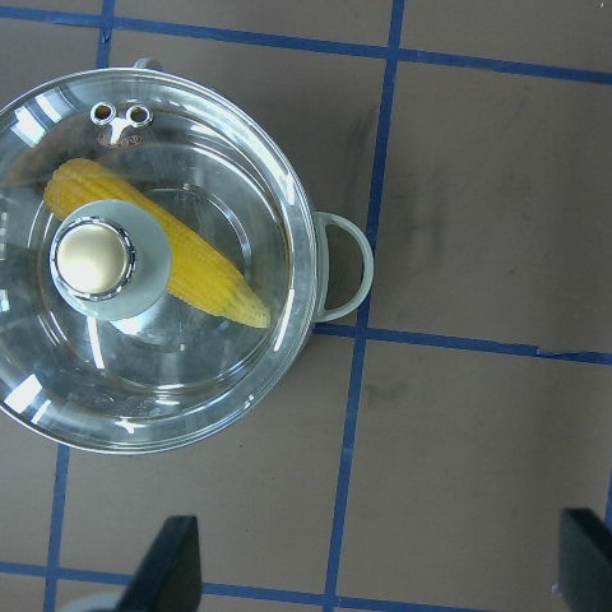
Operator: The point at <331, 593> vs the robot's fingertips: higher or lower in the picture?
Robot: lower
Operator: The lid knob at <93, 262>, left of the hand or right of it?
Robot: left
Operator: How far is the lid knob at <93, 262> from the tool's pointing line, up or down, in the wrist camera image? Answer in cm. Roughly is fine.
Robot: up by 7
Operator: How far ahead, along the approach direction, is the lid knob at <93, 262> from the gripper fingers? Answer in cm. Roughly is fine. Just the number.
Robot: 15
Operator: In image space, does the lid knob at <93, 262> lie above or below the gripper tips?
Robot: above
